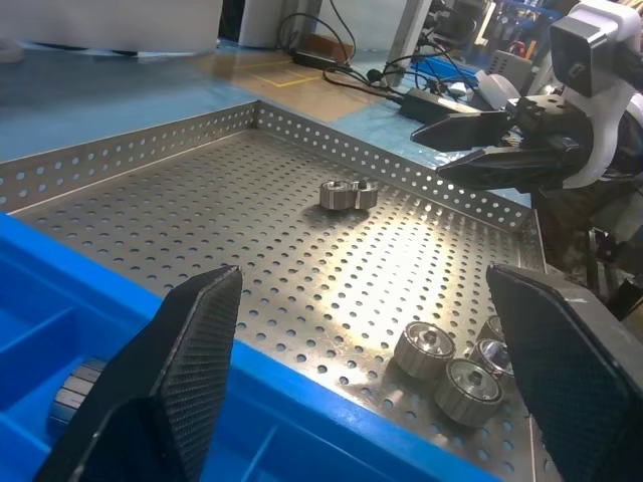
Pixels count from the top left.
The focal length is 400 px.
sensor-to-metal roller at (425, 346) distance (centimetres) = 25
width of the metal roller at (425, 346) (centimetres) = 3
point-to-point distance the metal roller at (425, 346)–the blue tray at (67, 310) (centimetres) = 20
